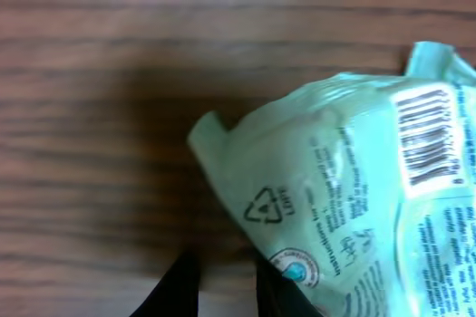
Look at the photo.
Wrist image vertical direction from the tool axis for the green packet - Up
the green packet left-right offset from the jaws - Right by 2.8 cm
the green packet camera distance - 7.5 cm
